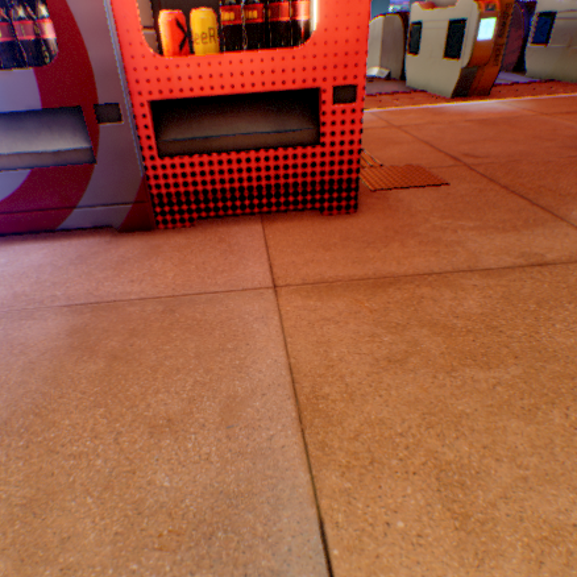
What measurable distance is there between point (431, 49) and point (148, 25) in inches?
200

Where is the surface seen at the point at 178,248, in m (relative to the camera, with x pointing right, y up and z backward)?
(-0.56, 0.19, -2.10)

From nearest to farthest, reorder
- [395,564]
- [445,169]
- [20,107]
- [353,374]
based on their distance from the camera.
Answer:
[395,564] < [353,374] < [20,107] < [445,169]

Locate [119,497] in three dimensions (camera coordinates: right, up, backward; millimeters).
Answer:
(-392, -483, -912)

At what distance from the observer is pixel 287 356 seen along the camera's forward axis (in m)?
1.35

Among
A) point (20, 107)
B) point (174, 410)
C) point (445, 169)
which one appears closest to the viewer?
point (174, 410)

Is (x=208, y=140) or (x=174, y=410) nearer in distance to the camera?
(x=174, y=410)

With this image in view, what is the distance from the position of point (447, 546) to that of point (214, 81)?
6.56 ft

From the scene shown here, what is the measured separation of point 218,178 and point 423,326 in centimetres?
132

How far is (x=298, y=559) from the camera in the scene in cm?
80

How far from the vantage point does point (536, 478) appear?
96 centimetres

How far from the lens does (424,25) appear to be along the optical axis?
6.36m

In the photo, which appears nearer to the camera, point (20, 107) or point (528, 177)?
point (20, 107)

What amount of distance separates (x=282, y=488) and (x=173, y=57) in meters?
1.93

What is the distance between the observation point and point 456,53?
18.4ft

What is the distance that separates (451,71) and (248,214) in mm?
4559

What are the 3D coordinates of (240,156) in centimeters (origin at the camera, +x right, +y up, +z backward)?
(-25, 66, -219)

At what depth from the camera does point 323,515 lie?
2.87ft

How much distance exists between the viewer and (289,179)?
7.49ft

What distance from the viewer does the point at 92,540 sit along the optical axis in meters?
0.82

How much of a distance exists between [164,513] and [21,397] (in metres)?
0.64

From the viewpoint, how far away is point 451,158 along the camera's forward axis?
333cm

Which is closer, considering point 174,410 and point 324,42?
point 174,410
